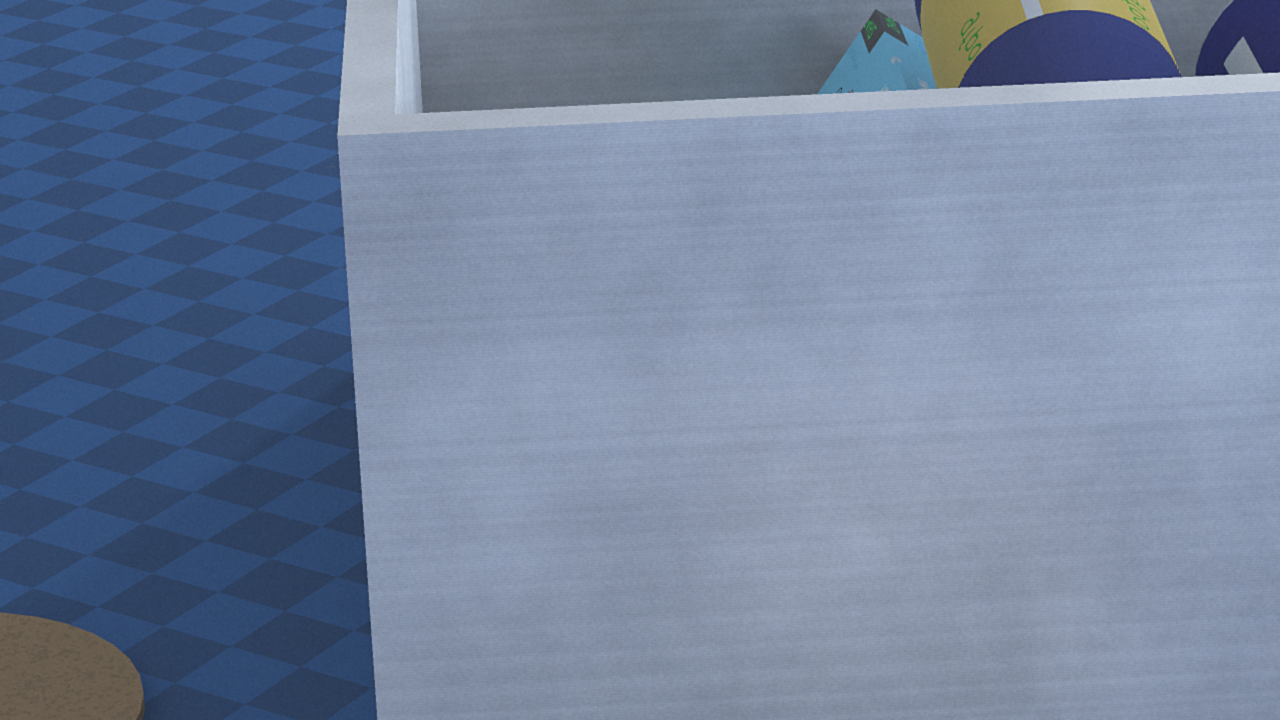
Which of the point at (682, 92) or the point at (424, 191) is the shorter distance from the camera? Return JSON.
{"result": "point at (424, 191)"}
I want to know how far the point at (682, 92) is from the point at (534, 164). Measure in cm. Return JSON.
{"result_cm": 30.5}
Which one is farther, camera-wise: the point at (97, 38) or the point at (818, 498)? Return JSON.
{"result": "point at (97, 38)"}
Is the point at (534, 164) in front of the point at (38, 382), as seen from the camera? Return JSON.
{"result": true}
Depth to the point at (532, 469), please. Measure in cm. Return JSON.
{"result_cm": 72.3}
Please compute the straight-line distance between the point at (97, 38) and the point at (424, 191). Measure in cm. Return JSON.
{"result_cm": 64.2}
